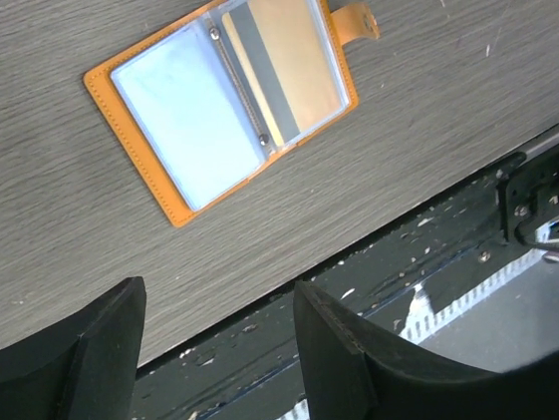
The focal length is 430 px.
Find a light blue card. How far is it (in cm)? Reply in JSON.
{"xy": [173, 84], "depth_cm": 24.3}
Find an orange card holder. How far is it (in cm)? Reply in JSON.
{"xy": [223, 91], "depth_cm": 25.6}
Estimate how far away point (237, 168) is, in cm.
27.3
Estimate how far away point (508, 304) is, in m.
0.45
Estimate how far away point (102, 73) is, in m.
0.23
